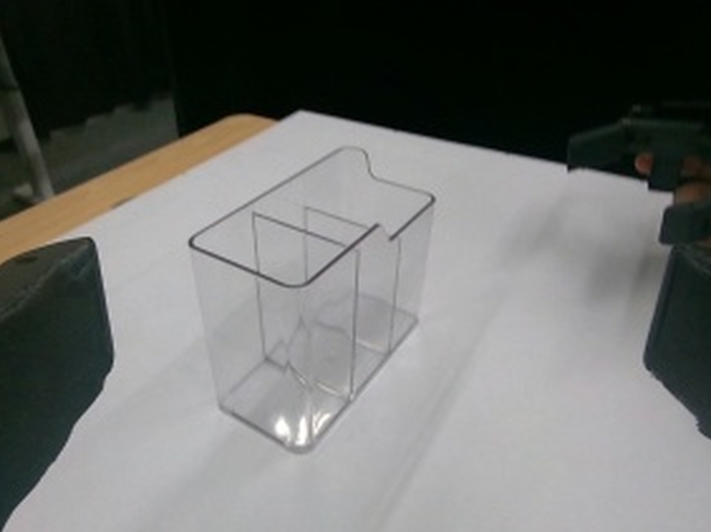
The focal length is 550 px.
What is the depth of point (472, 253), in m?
0.41
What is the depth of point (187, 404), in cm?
28.8
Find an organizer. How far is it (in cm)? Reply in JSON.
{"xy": [316, 334], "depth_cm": 22.6}
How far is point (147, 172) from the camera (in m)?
0.55
